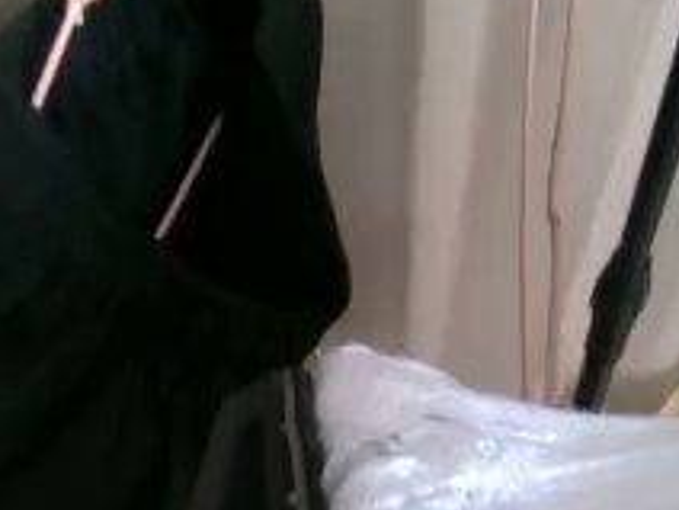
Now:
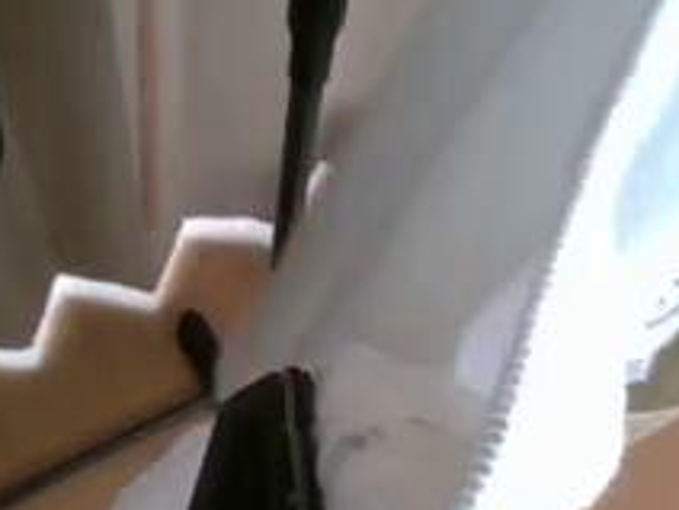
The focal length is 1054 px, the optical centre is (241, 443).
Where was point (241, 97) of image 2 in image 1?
[503, 367]
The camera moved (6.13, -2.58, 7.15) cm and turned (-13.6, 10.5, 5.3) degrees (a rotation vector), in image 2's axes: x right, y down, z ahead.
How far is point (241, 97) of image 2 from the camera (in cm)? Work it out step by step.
Same point in image 1: (503, 367)
Lens distortion: small
Without the rotation = (503, 367) rotated by (13.6, -10.5, -5.3) degrees = (292, 96)
Disparity in x = 292 − 241 = 51 px
Pixels from centre = 292 − 241 = 51 px
Depth = (focal length × move right − pixels from centre × move ahead) ÷ disparity = (1054 × 6.13 − 51 × 7.15) ÷ 51 = (6461.02 − 364.65) ÷ 51 = 6096.37 ÷ 51 = 119.5 cm
